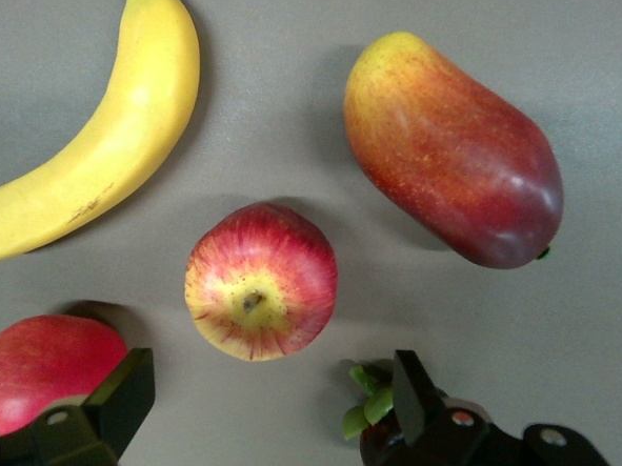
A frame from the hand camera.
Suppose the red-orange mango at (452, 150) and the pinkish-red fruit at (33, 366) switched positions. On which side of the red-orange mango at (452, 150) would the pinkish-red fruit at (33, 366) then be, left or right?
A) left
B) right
B
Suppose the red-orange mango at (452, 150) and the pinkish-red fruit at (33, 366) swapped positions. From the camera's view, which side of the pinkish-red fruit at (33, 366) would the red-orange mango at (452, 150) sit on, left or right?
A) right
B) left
B
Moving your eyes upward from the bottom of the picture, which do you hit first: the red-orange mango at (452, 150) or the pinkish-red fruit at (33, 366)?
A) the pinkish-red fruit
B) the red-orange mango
A
